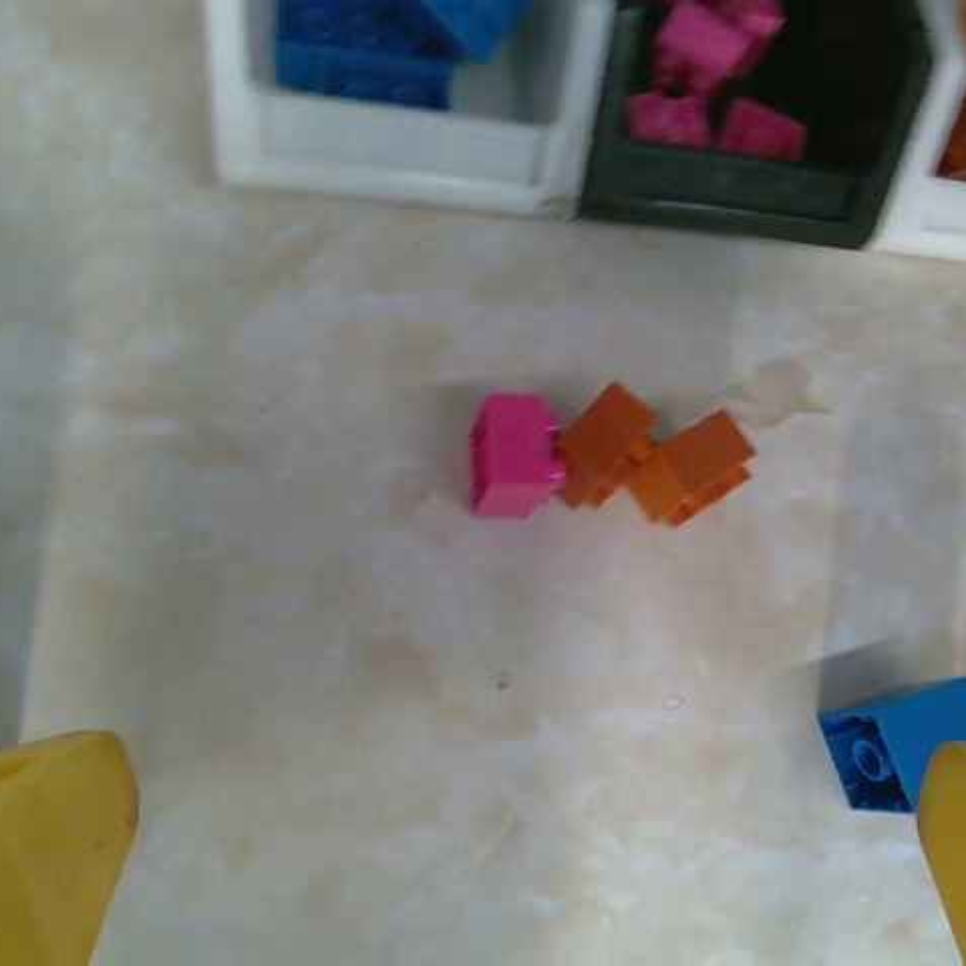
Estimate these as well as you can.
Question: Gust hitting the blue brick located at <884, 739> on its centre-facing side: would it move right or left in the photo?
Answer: Right.

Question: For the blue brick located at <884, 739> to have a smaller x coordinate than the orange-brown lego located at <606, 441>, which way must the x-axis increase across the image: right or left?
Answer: Left.

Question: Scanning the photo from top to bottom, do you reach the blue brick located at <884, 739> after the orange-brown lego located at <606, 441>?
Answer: Yes.

